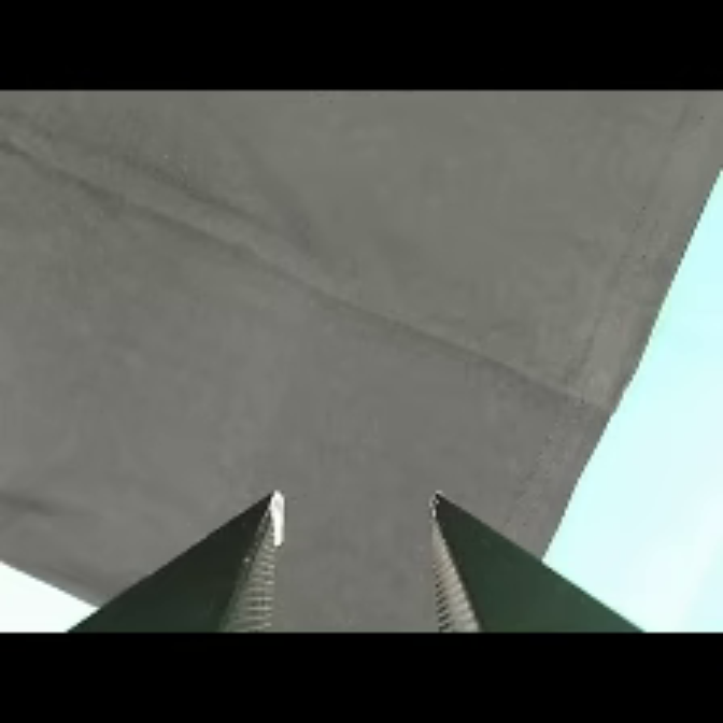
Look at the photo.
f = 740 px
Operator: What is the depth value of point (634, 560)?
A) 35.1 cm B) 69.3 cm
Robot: A)
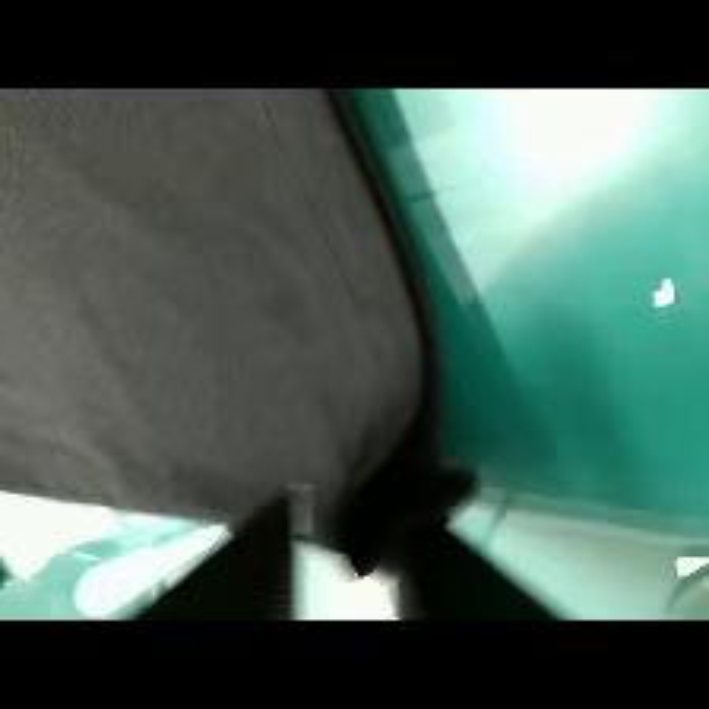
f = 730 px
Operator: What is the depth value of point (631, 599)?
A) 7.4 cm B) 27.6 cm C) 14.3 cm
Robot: C)
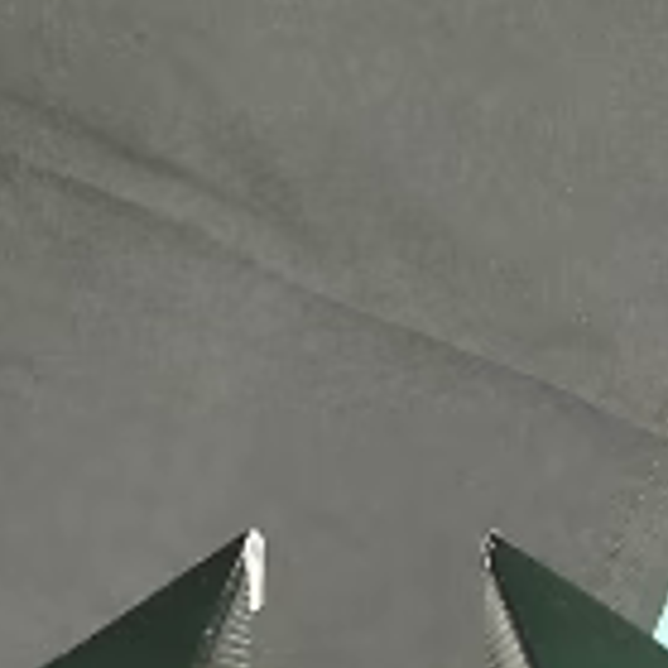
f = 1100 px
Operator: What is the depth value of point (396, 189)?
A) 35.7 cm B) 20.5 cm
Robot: A)
